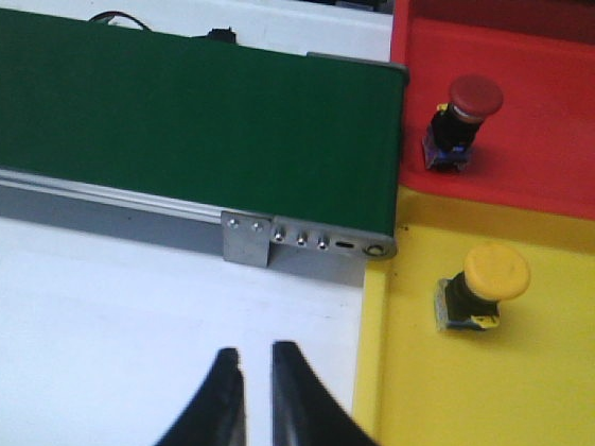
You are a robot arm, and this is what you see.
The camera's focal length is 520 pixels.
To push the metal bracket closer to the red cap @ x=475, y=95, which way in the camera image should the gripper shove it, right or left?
right

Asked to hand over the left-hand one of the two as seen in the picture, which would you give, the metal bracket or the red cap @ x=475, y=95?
the metal bracket

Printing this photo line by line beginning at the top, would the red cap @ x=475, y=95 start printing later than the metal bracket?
no

